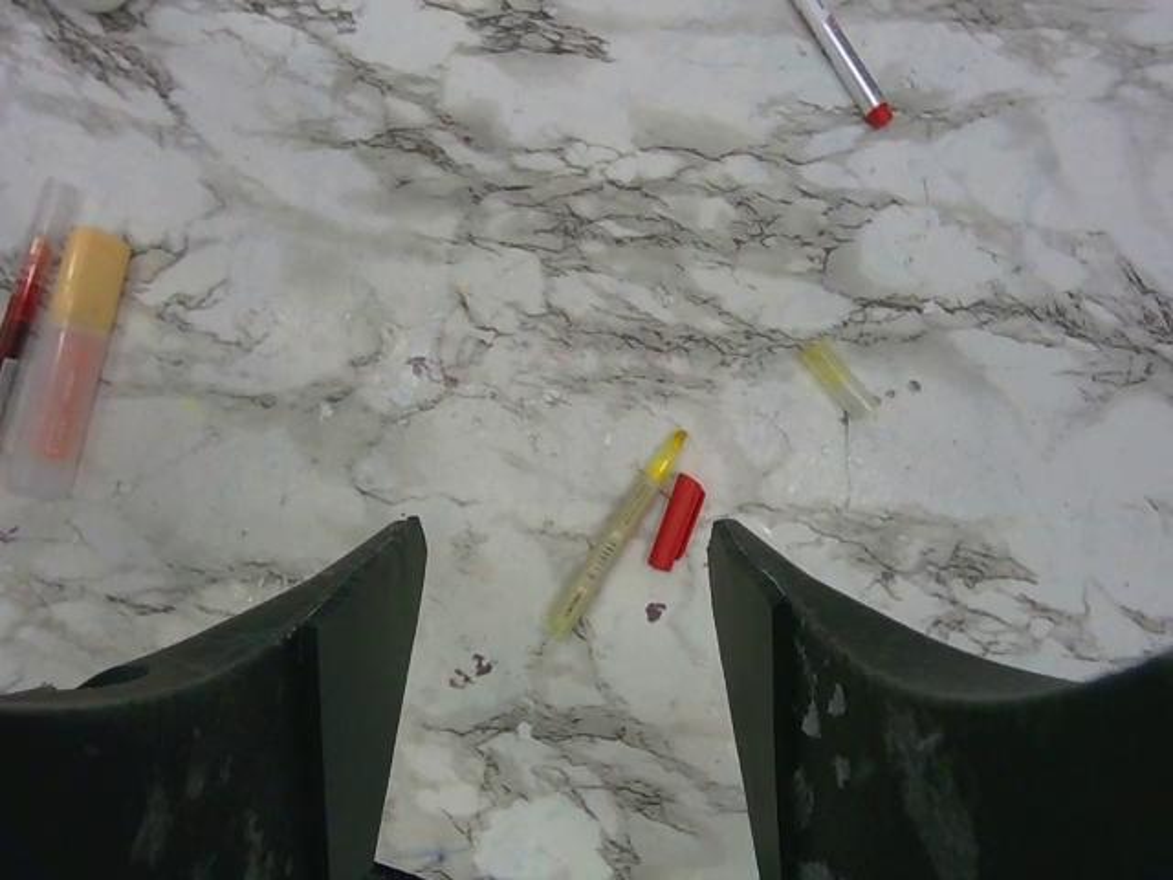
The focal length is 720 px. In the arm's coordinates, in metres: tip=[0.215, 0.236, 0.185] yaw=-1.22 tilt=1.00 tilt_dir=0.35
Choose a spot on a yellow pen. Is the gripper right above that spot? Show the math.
Yellow pen: at (596, 567)
Going straight down, the gripper lands at: (584, 540)
Error right in the picture ~ 0.005 m
Error up in the picture ~ -0.012 m
Picture right, in the arm's axes = (cos(yaw), sin(yaw)) = (cos(-1.22), sin(-1.22)) = (0.344, -0.939)
Picture up, in the arm's axes = (-sin(yaw), cos(yaw)) = (0.939, 0.344)
Move = error right * picture right + error up * picture up = 0.005 * (0.344, -0.939) + (-0.012) * (0.939, 0.344) = (-0.010, -0.009) m
New position = tip + move = (0.215, 0.236) + (-0.010, -0.009) = (0.205, 0.227) m
Length of the move = sqrt((-0.010)**2 + (-0.009)**2) = 0.013 m
Lined up (within 0.02 m)? 0.013 < 0.02, so yes
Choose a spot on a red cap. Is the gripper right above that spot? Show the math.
Red cap: at (686, 499)
Going straight down, the gripper lands at: (584, 540)
Error right in the picture ~ 0.044 m
Error up in the picture ~ 0.017 m
Picture right, in the arm's axes = (cos(yaw), sin(yaw)) = (cos(-1.22), sin(-1.22)) = (0.344, -0.939)
Picture up, in the arm's axes = (-sin(yaw), cos(yaw)) = (0.939, 0.344)
Move = error right * picture right + error up * picture up = 0.044 * (0.344, -0.939) + 0.017 * (0.939, 0.344) = (0.031, -0.035) m
New position = tip + move = (0.215, 0.236) + (0.031, -0.035) = (0.246, 0.201) m
Length of the move = sqrt(0.031**2 + (-0.035)**2) = 0.047 m
Lined up (within 0.02 m)? 0.047 >= 0.02, so no
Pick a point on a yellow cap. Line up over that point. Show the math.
Yellow cap: at (96, 261)
Going straight down, the gripper lands at: (584, 540)
Error right in the picture ~ -0.210 m
Error up in the picture ~ 0.124 m
Picture right, in the arm's axes = (cos(yaw), sin(yaw)) = (cos(-1.22), sin(-1.22)) = (0.344, -0.939)
Picture up, in the arm's axes = (-sin(yaw), cos(yaw)) = (0.939, 0.344)
Move = error right * picture right + error up * picture up = -0.210 * (0.344, -0.939) + 0.124 * (0.939, 0.344) = (0.044, 0.240) m
New position = tip + move = (0.215, 0.236) + (0.044, 0.240) = (0.259, 0.476) m
Length of the move = sqrt(0.044**2 + 0.240**2) = 0.244 m
Lined up to begin with (within 0.02 m)? 0.244 >= 0.02, so no
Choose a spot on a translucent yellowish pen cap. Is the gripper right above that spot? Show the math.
Translucent yellowish pen cap: at (662, 466)
Going straight down, the gripper lands at: (584, 540)
Error right in the picture ~ 0.035 m
Error up in the picture ~ 0.031 m
Picture right, in the arm's axes = (cos(yaw), sin(yaw)) = (cos(-1.22), sin(-1.22)) = (0.344, -0.939)
Picture up, in the arm's axes = (-sin(yaw), cos(yaw)) = (0.939, 0.344)
Move = error right * picture right + error up * picture up = 0.035 * (0.344, -0.939) + 0.031 * (0.939, 0.344) = (0.041, -0.022) m
New position = tip + move = (0.215, 0.236) + (0.041, -0.022) = (0.256, 0.214) m
Length of the move = sqrt(0.041**2 + (-0.022)**2) = 0.047 m
Lined up (within 0.02 m)? 0.047 >= 0.02, so no
